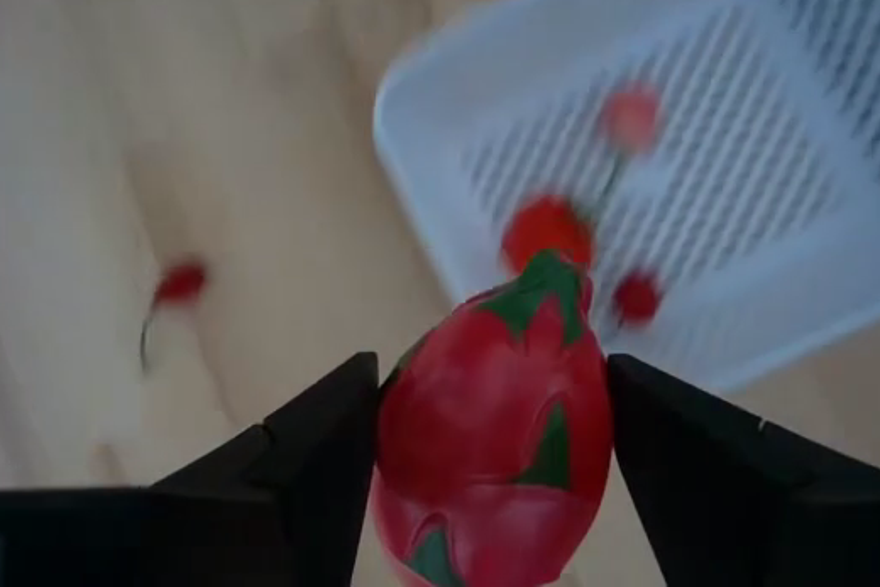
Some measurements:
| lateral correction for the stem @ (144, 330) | left |
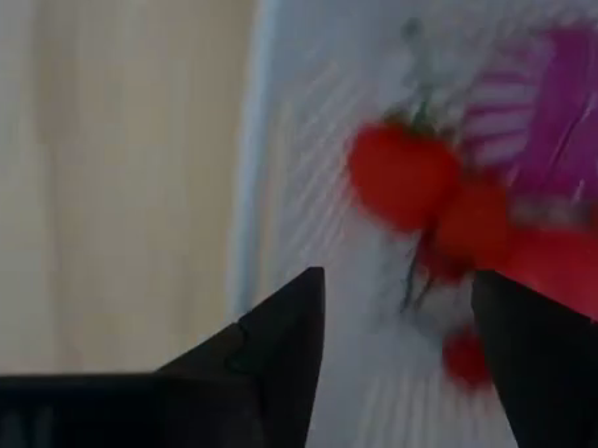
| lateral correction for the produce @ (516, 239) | right |
